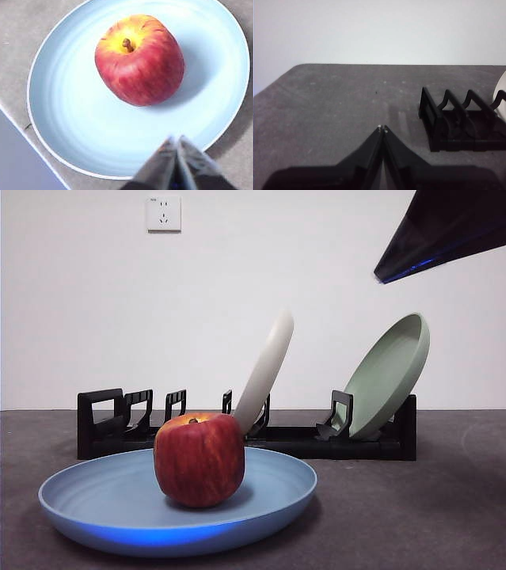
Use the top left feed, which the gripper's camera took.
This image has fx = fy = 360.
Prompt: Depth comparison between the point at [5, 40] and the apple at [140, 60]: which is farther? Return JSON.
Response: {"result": "point at [5, 40]"}

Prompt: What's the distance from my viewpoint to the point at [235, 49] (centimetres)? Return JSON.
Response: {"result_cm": 31.5}

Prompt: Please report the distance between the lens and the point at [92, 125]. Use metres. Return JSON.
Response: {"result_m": 0.333}

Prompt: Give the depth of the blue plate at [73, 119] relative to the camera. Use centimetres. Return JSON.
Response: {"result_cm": 33.9}

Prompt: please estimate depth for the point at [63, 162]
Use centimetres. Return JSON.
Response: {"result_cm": 30.2}

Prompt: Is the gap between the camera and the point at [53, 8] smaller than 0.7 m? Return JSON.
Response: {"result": true}

